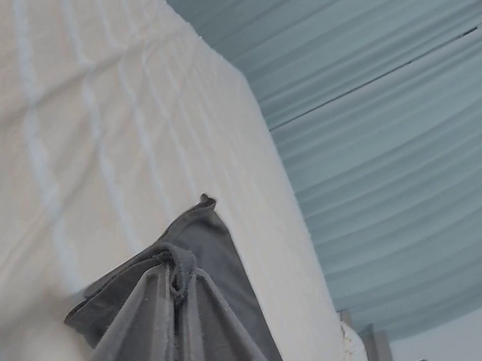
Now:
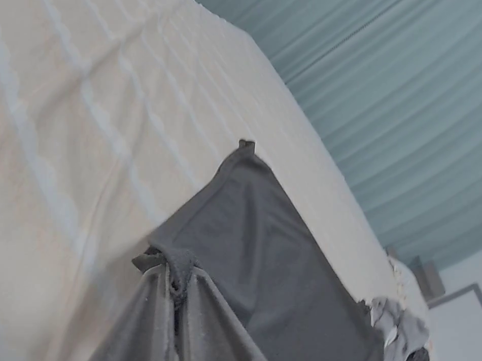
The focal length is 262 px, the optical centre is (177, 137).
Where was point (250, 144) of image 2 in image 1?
[212, 203]
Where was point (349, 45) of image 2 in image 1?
[340, 105]
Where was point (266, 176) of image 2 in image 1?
[221, 238]
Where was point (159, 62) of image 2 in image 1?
[130, 97]
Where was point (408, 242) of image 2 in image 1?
[364, 309]
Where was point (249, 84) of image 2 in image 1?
[230, 131]
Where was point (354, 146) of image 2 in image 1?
[327, 204]
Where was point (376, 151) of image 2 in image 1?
[347, 214]
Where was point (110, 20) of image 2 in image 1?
[87, 42]
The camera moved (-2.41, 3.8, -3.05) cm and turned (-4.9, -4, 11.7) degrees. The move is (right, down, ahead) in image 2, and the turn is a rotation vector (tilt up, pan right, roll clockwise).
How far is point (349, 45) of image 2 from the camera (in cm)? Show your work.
In image 1: (340, 105)
Lens distortion: too large to triangulate
Depth by eye ≈ 133.2 cm
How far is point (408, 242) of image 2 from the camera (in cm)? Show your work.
In image 1: (364, 309)
Lens distortion: too large to triangulate
Depth by eye ≈ 135.4 cm
